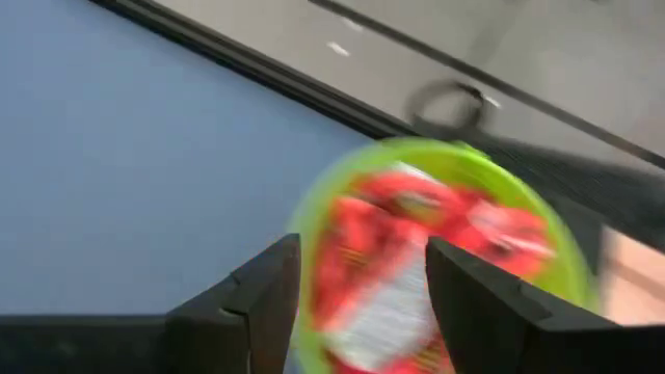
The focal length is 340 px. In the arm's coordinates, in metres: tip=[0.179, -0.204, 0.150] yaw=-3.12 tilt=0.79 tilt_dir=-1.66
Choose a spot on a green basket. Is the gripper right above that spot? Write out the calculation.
Green basket: pixel (313, 222)
Spot straight below the gripper: (346, 272)
Gap right in the image: about -0.015 m
Gap up in the image: about 0.023 m
Image right, in the arm's axes = (cos(yaw), sin(yaw)) = (cos(-3.12), sin(-3.12)) = (-1.000, -0.022)
Image up, in the arm's axes = (-sin(yaw), cos(yaw)) = (0.022, -1.000)
Move = gap right * image right + gap up * image up = -0.015 * (-1.000, -0.022) + 0.023 * (0.022, -1.000) = (0.016, -0.023) m
New position = tip + move = (0.179, -0.204) + (0.016, -0.023) = (0.195, -0.227) m
Distance to move = sqrt(0.016^2 + (-0.023)^2) = 0.028 m
Lined up (within 0.02 m)? 0.028 >= 0.02, so no
